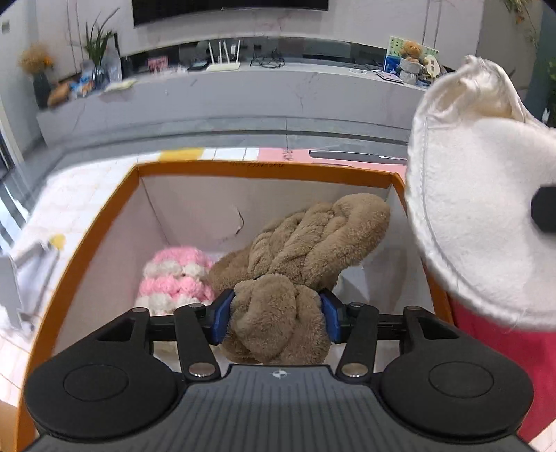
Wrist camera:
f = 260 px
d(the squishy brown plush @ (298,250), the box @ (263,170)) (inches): 3
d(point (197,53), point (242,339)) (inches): 68
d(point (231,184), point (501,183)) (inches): 7
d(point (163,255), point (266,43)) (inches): 63
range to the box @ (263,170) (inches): 7
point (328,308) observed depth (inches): 4
